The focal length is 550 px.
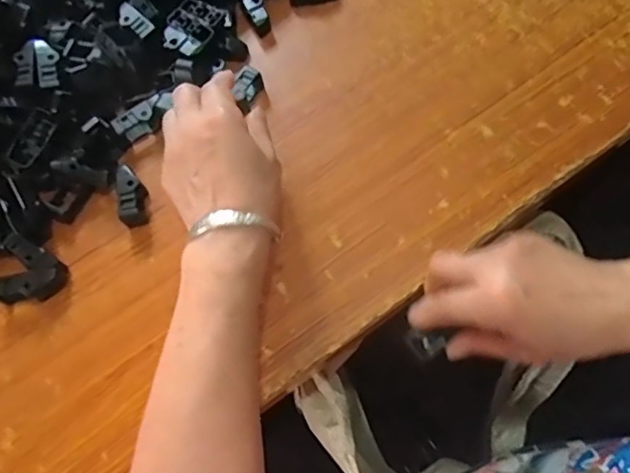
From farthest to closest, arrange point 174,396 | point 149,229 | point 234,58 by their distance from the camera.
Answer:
1. point 234,58
2. point 149,229
3. point 174,396

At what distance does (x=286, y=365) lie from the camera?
15.91 inches

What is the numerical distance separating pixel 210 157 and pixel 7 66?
0.798 feet

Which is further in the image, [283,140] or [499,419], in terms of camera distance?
[499,419]

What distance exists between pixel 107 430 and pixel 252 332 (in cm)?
14.9

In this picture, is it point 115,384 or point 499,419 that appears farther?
point 499,419

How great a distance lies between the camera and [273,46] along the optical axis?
51.1 centimetres

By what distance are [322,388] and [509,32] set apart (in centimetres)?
36.0

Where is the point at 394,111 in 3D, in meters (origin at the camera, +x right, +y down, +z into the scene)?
(0.070, -0.110, 0.475)

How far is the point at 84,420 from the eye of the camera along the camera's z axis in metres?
0.40

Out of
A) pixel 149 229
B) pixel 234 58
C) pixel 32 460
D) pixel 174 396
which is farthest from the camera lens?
pixel 234 58

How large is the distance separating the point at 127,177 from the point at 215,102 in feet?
0.38

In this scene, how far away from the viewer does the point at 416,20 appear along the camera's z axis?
504 millimetres

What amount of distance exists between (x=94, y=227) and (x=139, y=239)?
0.04 metres

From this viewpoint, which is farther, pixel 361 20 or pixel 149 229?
pixel 361 20

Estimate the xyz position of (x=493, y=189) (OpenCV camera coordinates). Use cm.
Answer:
(14.5, -3.8, 43.9)

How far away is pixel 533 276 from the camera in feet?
1.11

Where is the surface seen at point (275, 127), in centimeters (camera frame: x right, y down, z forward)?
(-3.5, -9.7, 48.2)

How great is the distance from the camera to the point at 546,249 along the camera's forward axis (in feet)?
1.18

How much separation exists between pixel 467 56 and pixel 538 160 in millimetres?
117

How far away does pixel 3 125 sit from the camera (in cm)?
46.9

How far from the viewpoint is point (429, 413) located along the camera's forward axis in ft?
2.12

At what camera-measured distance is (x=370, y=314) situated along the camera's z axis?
416mm
